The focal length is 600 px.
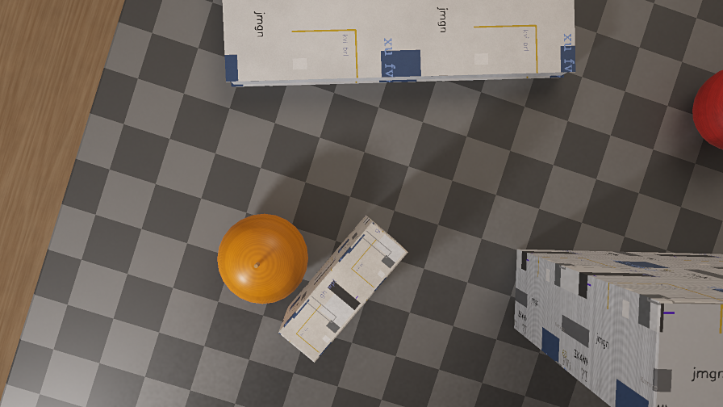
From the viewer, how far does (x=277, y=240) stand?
0.392m

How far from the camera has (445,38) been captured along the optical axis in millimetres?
421

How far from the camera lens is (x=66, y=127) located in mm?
1206

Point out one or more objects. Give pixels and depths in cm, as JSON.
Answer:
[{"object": "box", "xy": [340, 288], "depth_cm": 36.7}]

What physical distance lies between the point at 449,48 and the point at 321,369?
0.252 m

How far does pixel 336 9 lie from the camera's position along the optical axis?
417 millimetres

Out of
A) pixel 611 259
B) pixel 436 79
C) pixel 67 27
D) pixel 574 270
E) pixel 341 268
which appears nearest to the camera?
pixel 574 270

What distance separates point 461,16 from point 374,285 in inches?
7.81

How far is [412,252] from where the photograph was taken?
0.449 meters

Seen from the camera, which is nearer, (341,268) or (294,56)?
(341,268)

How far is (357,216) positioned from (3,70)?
106.9 centimetres

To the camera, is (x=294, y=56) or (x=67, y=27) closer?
(x=294, y=56)

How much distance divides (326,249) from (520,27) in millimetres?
211

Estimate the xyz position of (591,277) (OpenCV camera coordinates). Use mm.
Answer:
(122, 39, 319)

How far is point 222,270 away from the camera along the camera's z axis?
0.398 metres

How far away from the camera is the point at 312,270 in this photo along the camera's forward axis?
0.446 meters

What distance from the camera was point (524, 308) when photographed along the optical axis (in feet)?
1.407

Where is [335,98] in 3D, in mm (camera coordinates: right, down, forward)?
(-19, -77, 442)
